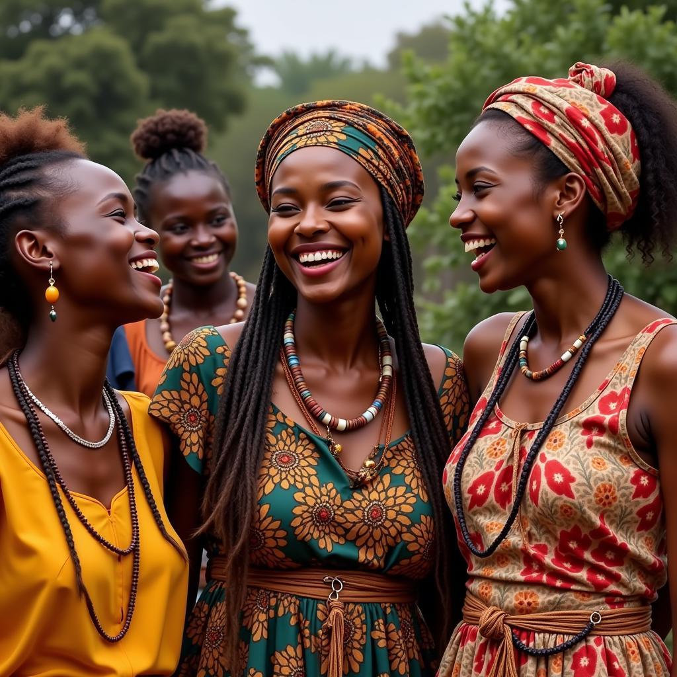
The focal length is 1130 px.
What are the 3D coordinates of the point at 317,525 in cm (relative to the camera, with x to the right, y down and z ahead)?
(-6, 58, 348)

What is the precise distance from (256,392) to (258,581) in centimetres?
60

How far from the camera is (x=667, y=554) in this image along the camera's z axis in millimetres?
3186

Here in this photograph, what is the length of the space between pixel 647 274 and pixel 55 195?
4.52m

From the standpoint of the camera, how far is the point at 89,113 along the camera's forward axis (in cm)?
2419

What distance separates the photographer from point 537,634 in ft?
10.6

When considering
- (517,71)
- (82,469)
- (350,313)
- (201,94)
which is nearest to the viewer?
(82,469)

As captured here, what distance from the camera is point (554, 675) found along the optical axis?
318cm

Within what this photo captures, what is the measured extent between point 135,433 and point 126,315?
15.0 inches

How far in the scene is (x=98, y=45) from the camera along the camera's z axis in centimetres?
2450

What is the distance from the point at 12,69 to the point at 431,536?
23.3m

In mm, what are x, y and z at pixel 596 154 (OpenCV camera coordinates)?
(770, -551, 3373)

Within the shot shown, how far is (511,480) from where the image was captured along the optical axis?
131 inches

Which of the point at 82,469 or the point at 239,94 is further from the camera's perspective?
the point at 239,94

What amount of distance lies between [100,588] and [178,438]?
0.67 meters

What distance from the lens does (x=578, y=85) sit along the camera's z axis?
3.49 metres

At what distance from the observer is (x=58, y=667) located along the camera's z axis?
307cm

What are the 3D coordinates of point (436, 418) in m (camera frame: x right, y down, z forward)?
(0.33, 0.27, 3.76)

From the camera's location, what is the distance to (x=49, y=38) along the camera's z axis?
89.8 ft

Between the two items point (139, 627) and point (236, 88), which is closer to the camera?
point (139, 627)

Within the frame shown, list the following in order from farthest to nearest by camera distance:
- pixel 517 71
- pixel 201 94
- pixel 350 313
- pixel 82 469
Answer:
pixel 201 94, pixel 517 71, pixel 350 313, pixel 82 469

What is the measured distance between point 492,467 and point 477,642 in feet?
1.72
